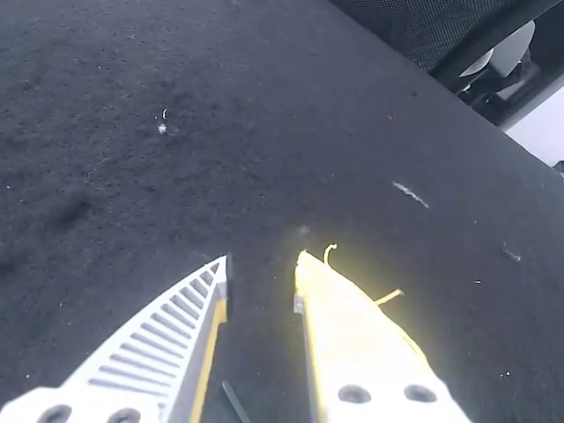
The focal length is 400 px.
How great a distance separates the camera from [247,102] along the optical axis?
0.283 m

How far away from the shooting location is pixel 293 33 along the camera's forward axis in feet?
1.146

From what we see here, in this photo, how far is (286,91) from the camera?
307 mm

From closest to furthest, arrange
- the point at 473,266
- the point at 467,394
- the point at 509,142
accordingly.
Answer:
1. the point at 467,394
2. the point at 473,266
3. the point at 509,142

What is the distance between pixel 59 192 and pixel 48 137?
34 millimetres

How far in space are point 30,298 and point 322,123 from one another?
218 millimetres

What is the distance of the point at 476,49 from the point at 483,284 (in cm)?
45.7

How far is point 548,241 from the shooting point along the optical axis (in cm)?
33.8

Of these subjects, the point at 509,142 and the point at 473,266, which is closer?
the point at 473,266

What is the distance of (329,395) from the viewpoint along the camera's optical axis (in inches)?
2.80

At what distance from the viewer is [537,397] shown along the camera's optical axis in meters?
0.252

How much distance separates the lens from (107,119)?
0.232 meters

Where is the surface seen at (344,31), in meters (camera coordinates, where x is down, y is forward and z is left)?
(-0.165, 0.383, -0.069)

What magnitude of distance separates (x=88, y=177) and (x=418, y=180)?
0.235m

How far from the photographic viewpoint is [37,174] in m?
0.200

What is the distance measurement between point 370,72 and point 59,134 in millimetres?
266

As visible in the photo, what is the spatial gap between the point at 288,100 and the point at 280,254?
0.128m

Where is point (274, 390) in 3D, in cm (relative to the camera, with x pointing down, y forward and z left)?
(8.9, 19.4, -0.1)

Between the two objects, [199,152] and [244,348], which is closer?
[244,348]

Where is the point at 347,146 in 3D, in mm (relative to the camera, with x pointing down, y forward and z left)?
(-44, 302, -57)

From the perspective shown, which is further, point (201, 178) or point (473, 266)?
point (473, 266)

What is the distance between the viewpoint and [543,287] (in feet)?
1.006

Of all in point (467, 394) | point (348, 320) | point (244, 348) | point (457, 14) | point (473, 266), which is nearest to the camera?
point (348, 320)
